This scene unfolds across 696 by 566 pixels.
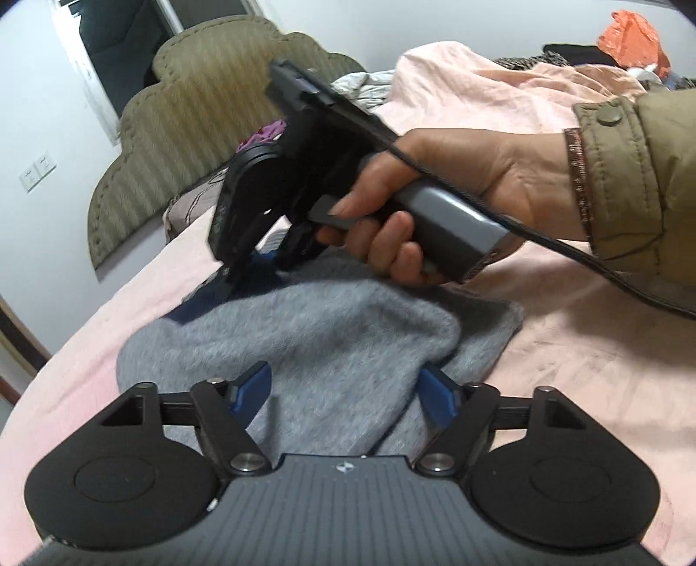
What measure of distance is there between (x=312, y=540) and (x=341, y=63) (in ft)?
8.141

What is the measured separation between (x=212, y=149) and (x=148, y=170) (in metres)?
0.352

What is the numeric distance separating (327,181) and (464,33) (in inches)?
85.58

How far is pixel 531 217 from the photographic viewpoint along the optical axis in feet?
0.472

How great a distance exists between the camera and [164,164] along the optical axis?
125.1cm

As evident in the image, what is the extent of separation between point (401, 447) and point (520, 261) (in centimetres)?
14.9

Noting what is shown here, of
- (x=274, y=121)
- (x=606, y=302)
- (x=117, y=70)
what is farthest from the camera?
(x=274, y=121)

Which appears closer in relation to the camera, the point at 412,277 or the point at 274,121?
the point at 412,277

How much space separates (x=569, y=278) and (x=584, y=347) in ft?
0.175

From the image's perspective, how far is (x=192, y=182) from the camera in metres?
1.378

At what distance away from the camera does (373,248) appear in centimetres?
17.1

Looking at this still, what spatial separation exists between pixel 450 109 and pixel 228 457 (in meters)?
0.665

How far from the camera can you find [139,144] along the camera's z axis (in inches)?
44.91

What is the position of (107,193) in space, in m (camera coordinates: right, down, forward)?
(-1.034, -0.437, 1.089)

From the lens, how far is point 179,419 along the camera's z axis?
3.35 inches

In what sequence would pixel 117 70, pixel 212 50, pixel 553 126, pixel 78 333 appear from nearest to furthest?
pixel 553 126 < pixel 78 333 < pixel 117 70 < pixel 212 50

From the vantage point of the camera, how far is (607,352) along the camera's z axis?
125 millimetres

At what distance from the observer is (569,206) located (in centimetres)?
12.8

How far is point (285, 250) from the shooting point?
232 mm

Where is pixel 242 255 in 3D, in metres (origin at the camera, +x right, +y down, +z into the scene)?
(-0.070, -0.026, 0.217)

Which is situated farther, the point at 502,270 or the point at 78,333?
the point at 78,333

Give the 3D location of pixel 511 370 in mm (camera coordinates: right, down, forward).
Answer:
(85, 39, 146)
